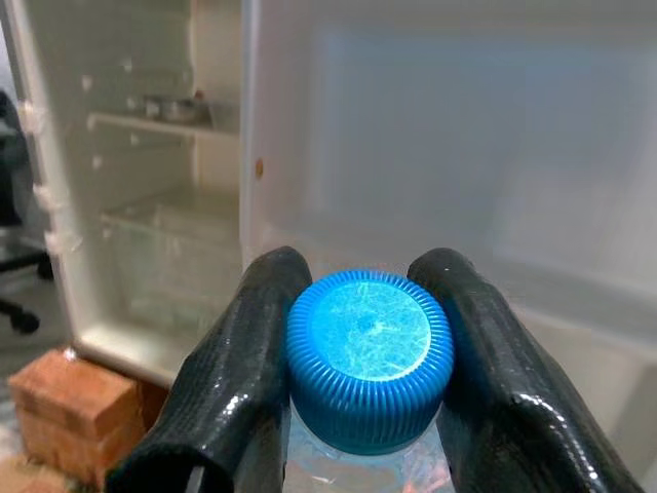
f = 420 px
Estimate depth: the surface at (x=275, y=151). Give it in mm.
348 mm
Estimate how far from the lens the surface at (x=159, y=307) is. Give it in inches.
31.2 in
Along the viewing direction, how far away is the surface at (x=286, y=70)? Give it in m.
0.321 m
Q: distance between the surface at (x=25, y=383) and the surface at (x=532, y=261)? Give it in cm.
85.8 cm
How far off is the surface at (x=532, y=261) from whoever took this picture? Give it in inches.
11.8 in
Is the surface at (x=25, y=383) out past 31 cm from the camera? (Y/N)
Y
